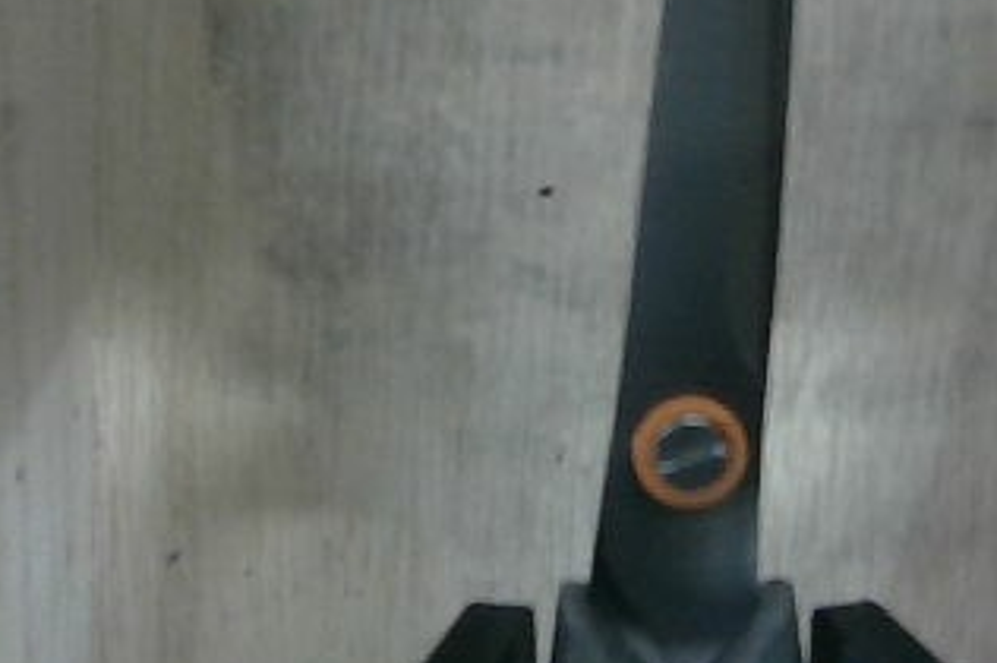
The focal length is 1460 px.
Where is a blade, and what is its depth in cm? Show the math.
Pixel: (676, 569)
Endpoints: (654, 85), (783, 93)
Size in pixels = √((783 - 654)² + (93 - 85)²) = 129 px
Physical size ≈ 1.2 cm
Distance from the camera = focal length · physical size / size in pixels = 1460 · 1.2 / 129 = 13.6 cm
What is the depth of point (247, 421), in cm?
19.5
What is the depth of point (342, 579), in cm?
19.8
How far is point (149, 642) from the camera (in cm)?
20.0
